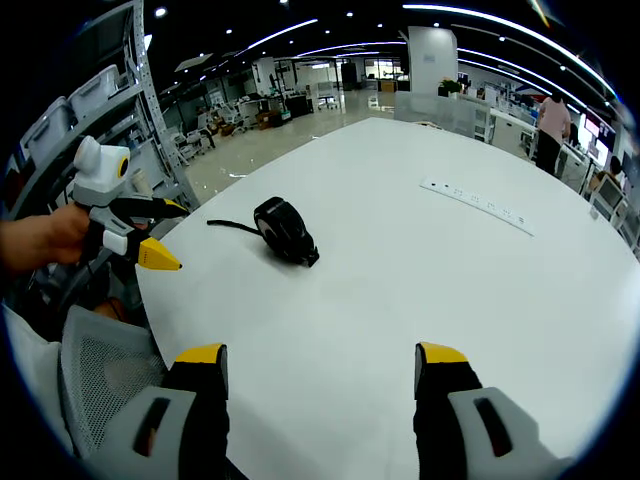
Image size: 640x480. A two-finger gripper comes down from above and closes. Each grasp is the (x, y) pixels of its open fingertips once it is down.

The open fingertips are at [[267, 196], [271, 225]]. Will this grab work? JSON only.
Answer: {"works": false, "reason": "finger_hits_object"}

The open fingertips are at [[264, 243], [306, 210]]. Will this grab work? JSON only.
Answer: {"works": true}

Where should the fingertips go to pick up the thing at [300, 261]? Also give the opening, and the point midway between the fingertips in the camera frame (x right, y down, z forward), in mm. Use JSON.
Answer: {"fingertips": [[257, 236], [305, 212]], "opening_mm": 78, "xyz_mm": [-61, -32, 298]}

